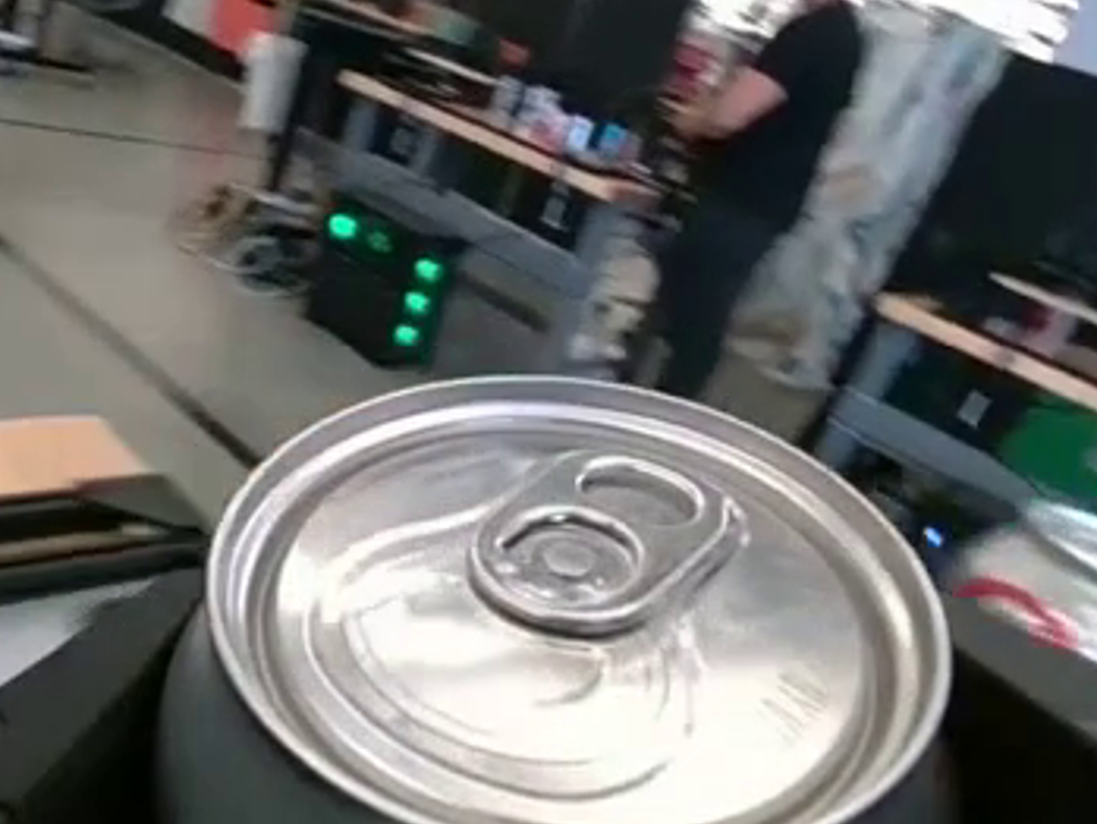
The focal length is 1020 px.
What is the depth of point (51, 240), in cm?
370.7
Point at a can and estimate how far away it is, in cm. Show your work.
Position in the image: (561, 674)
Edges: (165, 701), (944, 701)
Apparent size = 944 - 165 = 779 px
Actual size ≈ 6.0 cm
Depth = focal length × actual size / apparent size = 1020 × 6.0 / 779 = 7.9 cm
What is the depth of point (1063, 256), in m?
2.396
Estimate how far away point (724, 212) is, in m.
3.048
